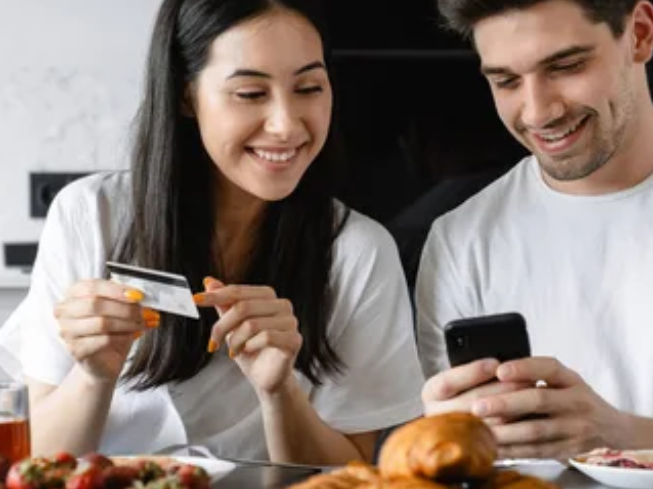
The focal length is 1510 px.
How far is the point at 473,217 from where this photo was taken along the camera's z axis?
2.24m

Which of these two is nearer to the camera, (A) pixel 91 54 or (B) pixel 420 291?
(B) pixel 420 291

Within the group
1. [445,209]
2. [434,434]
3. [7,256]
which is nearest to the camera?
[434,434]

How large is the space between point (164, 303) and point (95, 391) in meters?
0.39

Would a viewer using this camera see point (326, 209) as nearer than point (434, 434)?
No

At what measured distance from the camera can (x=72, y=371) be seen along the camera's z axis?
1.96m

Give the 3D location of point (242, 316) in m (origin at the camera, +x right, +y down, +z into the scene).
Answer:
(-0.09, 0.08, 1.70)

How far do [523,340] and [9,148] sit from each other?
2423 mm

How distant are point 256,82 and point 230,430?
47 centimetres

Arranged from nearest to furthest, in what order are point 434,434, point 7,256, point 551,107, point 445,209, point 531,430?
point 434,434 → point 531,430 → point 551,107 → point 445,209 → point 7,256

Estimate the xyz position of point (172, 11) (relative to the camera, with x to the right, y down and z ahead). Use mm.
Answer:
(-214, -326, 2128)

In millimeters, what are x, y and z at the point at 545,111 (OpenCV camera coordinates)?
(299, -182, 2057)

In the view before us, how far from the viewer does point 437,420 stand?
1.11m

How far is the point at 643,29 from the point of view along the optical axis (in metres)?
2.21

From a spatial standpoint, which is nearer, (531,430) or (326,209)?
(531,430)

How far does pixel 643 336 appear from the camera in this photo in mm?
2097

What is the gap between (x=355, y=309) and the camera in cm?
215

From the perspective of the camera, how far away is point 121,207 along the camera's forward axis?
2.17 meters

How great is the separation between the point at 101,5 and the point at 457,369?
7.88ft

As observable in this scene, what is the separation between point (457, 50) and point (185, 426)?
123 cm

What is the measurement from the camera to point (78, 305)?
5.59 ft

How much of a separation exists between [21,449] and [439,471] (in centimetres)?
45

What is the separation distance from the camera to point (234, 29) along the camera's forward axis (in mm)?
2082
